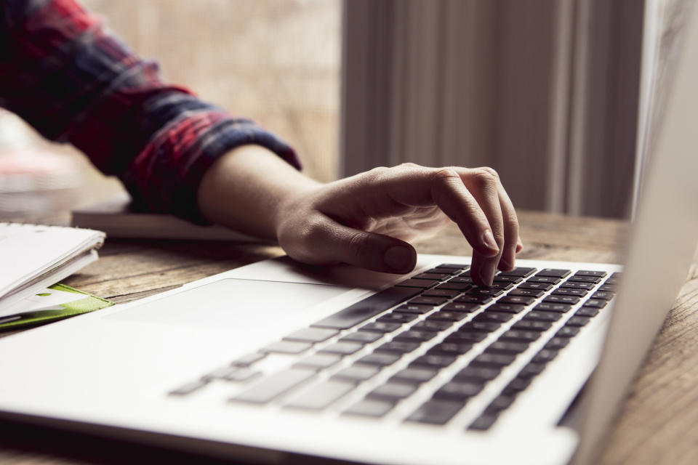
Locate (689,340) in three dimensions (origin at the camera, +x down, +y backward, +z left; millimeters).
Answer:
(74, -456, -233)

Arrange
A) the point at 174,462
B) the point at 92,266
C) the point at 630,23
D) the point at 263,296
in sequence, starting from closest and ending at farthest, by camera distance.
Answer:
the point at 174,462
the point at 263,296
the point at 92,266
the point at 630,23

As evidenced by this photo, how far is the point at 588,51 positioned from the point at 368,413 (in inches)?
51.5

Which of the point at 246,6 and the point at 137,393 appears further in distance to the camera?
the point at 246,6

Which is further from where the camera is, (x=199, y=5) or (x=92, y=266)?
(x=199, y=5)

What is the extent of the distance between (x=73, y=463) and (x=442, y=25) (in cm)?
150

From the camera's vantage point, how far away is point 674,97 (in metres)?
0.26

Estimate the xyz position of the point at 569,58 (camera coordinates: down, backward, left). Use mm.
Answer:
(-372, -1423, -471)

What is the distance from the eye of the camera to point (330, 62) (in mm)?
1845

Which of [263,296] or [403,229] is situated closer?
[263,296]

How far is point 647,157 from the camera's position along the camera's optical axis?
10.1 inches

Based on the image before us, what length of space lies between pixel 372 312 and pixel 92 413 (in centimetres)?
20

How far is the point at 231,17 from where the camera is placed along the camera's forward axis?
187 cm

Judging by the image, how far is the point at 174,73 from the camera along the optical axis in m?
1.91

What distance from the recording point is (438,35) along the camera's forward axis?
1.61 m

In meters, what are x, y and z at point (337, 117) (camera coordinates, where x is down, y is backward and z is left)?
(-0.32, -1.82, 0.03)

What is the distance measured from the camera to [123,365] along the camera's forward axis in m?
0.34

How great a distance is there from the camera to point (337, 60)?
1824mm

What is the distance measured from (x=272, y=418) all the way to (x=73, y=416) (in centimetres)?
9

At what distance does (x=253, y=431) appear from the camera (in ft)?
0.84

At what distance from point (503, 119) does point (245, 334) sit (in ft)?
4.24

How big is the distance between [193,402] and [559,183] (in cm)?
132

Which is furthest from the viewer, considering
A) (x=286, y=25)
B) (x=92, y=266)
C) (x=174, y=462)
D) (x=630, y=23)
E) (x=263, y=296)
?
(x=286, y=25)
